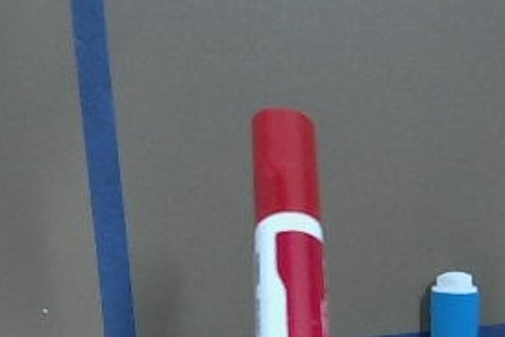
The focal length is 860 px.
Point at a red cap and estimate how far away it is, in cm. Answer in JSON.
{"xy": [282, 132], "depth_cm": 18.1}
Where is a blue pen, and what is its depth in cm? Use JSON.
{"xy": [454, 295], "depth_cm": 28.2}
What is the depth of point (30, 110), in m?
0.266
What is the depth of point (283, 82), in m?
0.280
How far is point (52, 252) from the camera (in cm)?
27.0
